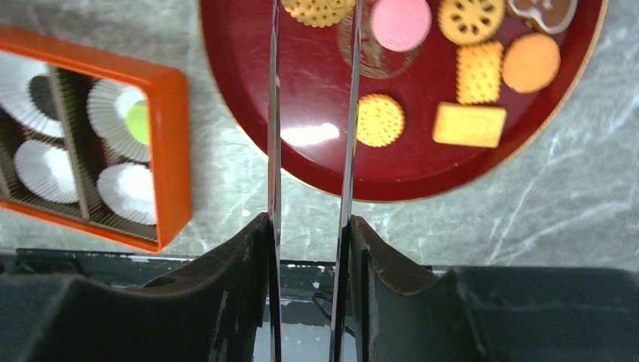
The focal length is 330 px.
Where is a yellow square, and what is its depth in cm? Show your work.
Location: (469, 124)
Edges: (435, 122), (502, 128)
Span in pixels = sqrt((502 - 435)^2 + (128 - 122)^2) = 67 px
Real span ≈ 5.7 cm
Distance = focal length * real span / span in pixels = 330 * 5.7 / 67 = 28.1 cm
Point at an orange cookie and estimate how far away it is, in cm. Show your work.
Location: (533, 56)
Edges: (531, 34), (531, 92)
Span in pixels = 92 - 34 = 58 px
Real span ≈ 4.4 cm
Distance = focal length * real span / span in pixels = 330 * 4.4 / 58 = 25.0 cm
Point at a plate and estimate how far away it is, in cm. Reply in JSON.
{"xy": [411, 170], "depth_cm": 32.7}
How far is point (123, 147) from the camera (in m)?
0.350
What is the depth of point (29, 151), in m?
0.383
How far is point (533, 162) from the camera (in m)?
0.304
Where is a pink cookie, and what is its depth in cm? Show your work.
Location: (400, 18)
Edges: (371, 26), (430, 26)
Span in pixels = 430 - 371 = 59 px
Real span ≈ 4.6 cm
Distance = focal length * real span / span in pixels = 330 * 4.6 / 59 = 25.7 cm
